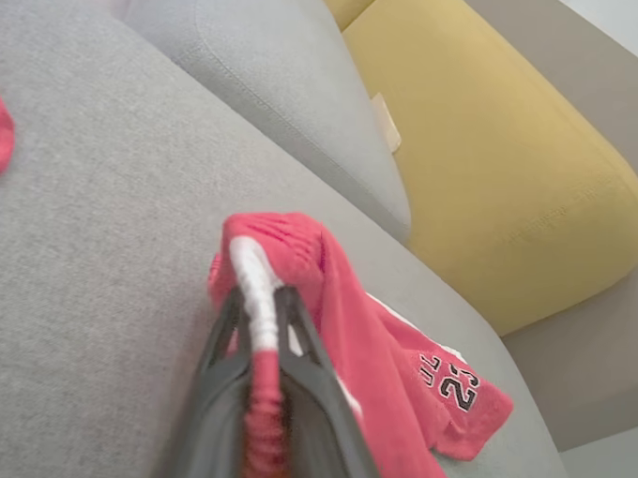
Measure the straight-line distance from point (572, 342) to point (543, 107). In centimeters, please. Leave out the unit.
47.2

Which one is closer up, point (273, 429) or point (572, 342)?
point (273, 429)

Am I right that point (265, 393) is closer to the camera than point (543, 107), or not? Answer yes or no.
yes

does point (469, 100) exceed 200cm in distance from the camera
Answer yes or no.
no

